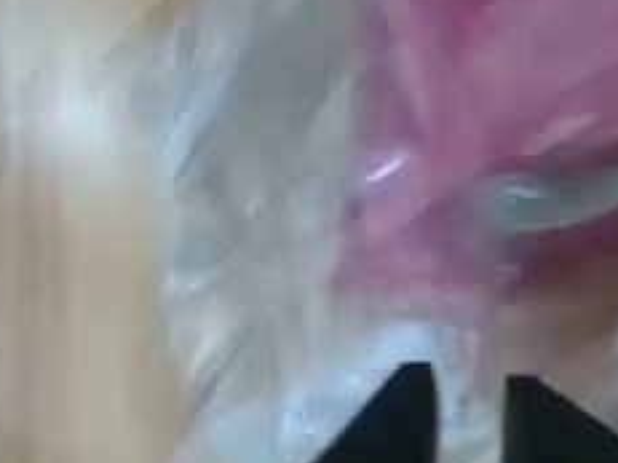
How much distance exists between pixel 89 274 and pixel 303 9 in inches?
3.56

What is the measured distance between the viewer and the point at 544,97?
13.9 cm

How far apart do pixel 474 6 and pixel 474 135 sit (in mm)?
29

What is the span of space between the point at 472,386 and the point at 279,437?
0.04m

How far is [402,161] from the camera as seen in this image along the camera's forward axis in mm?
160

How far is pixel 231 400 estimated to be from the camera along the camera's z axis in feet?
0.58

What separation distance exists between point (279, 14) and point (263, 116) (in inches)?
1.10

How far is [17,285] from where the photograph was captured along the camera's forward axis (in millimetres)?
265

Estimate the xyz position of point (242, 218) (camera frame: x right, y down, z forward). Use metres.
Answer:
(-0.014, -0.003, 0.195)

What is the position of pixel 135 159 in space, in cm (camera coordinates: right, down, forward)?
(-4.6, -1.9, 24.0)

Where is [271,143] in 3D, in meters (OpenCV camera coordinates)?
(-0.008, -0.020, 0.197)

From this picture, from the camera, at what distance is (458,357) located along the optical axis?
139 mm

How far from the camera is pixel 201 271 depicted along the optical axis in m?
0.20

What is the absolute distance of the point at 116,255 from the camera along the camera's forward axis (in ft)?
0.75

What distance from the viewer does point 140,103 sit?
0.25 metres

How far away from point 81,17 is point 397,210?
0.604 ft

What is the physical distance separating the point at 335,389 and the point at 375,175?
0.135 feet

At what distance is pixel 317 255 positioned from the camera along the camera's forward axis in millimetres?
172
